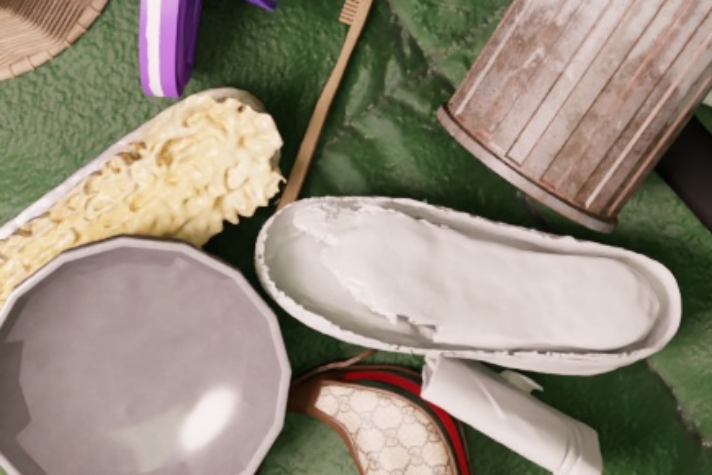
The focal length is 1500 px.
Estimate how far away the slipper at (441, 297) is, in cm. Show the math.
Opposite edges: (255, 254), (680, 316)
True span parallel to the image plane ≈ 25.3 cm
Span in the image = √((680 − 255)² + (316 − 254)²) = 429 px
Distance = focal length × true span ÷ span in the image = 1500 × 25.3 ÷ 429 = 88.5 cm
